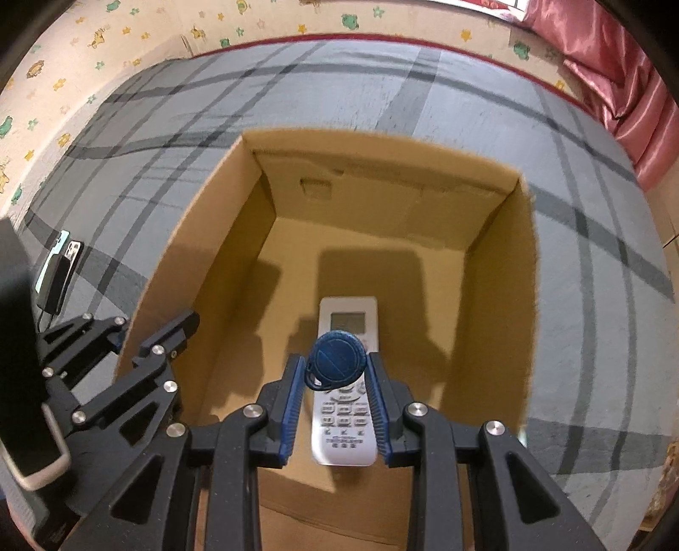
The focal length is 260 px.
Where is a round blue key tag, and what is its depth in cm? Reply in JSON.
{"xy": [337, 360], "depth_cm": 12.1}
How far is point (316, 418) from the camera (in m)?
0.17
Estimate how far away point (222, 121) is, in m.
0.39
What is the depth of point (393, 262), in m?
0.24
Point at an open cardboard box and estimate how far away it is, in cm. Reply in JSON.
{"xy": [500, 271], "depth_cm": 15.4}
